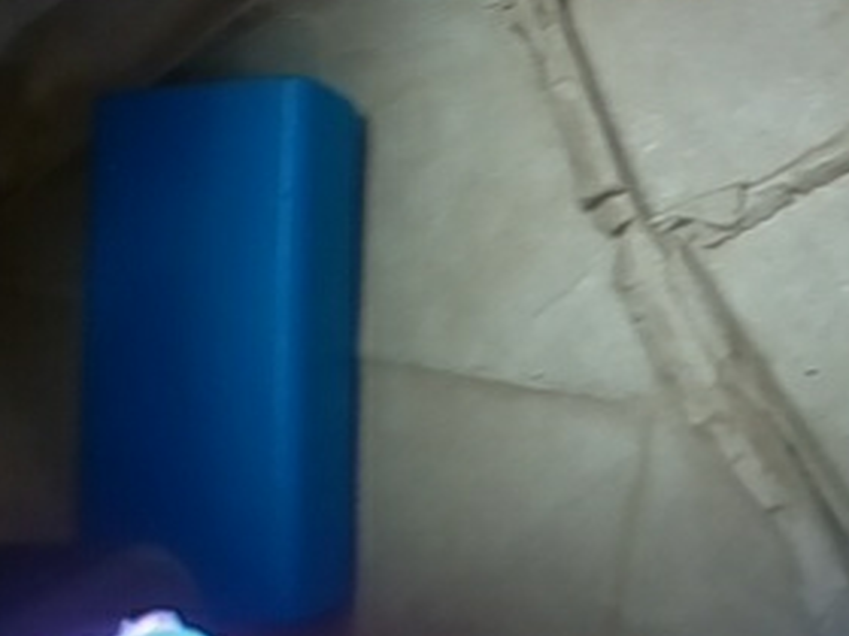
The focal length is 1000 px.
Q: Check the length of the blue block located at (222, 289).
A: I make the blue block located at (222, 289) about 2.4 inches.
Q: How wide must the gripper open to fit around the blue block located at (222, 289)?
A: It measures about 1.3 inches.
